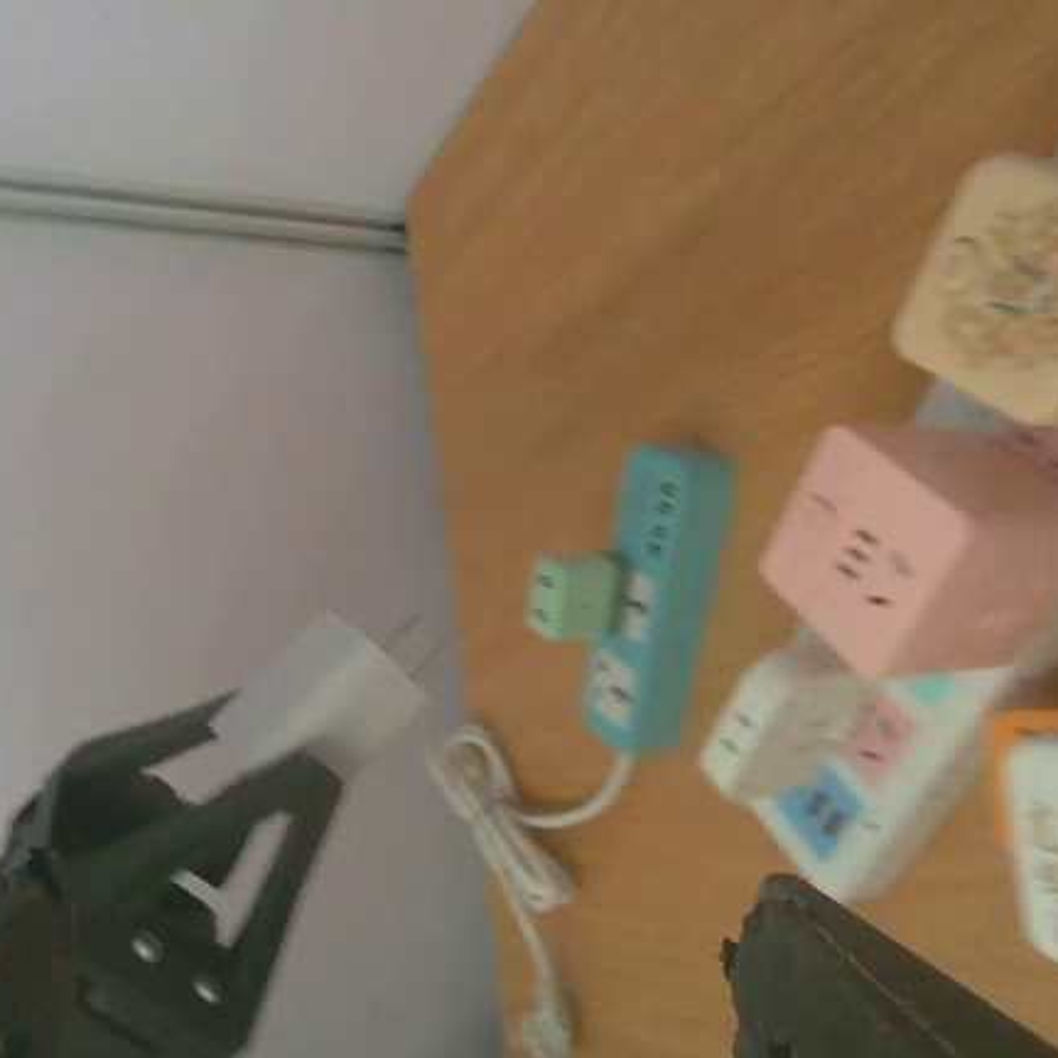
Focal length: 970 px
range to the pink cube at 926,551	27 centimeters
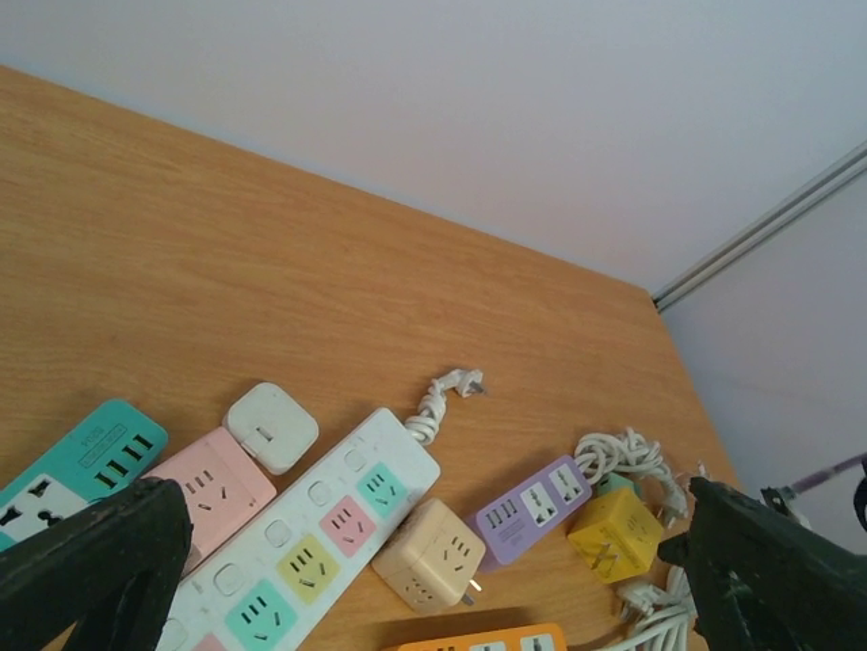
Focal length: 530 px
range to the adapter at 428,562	37 centimeters
